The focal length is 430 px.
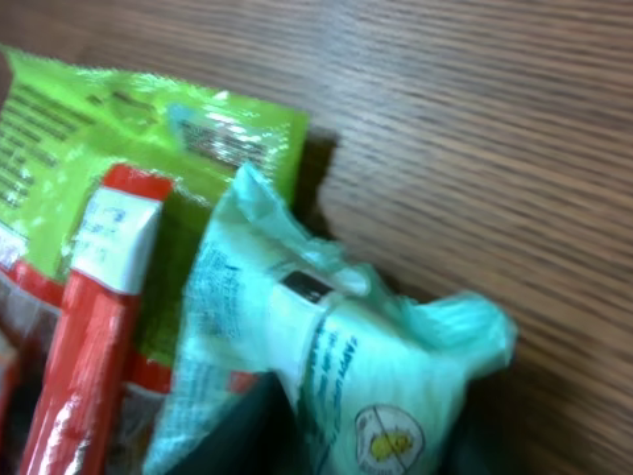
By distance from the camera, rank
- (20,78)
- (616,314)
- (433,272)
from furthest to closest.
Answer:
1. (20,78)
2. (433,272)
3. (616,314)

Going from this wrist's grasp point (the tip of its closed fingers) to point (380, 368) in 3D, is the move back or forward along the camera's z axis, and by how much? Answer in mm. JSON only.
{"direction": "back", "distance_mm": 24}

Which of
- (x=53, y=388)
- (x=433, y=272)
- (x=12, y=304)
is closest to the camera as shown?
(x=433, y=272)

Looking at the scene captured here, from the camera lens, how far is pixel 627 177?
0.268 feet

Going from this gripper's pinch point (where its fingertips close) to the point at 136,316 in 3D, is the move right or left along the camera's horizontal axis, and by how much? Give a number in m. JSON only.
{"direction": "left", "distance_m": 0.056}

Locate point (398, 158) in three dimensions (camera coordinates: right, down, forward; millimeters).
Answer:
(21, -20, 109)

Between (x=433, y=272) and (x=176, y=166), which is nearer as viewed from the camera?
(x=433, y=272)

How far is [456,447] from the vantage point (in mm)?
63

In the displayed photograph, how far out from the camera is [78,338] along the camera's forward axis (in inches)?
4.74

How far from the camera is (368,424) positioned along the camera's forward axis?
0.230 feet

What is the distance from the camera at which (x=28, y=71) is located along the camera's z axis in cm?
17.2

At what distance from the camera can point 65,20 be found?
7.79 inches

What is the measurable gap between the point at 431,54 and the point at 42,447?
5.73 inches

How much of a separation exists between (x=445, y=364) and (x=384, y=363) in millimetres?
10

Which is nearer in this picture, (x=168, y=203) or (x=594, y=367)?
(x=594, y=367)

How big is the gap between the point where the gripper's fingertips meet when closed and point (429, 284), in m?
0.031

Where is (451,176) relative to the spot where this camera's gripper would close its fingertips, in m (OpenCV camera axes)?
(0.025, -0.049, 0.007)

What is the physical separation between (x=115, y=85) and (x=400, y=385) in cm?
12.5

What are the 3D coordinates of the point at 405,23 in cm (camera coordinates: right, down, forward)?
(2.4, -5.6, 11.0)

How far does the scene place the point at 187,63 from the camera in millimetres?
154

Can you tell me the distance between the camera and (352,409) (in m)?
0.071

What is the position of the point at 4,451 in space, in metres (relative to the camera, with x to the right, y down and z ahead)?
(-0.098, 0.067, 0.143)

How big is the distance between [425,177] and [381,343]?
0.049 meters

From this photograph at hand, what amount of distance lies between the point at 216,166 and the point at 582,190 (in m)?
0.096

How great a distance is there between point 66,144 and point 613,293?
168 millimetres

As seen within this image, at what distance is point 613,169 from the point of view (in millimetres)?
83

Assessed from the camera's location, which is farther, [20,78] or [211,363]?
[20,78]
